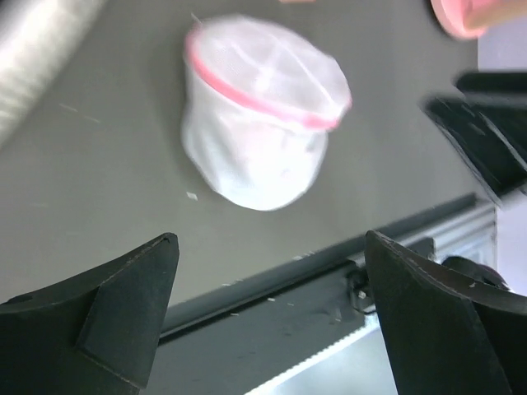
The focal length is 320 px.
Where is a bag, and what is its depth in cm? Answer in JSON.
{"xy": [268, 95], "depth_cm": 26.1}
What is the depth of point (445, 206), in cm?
59.1
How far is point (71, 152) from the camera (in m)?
0.297
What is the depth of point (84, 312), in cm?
7.6
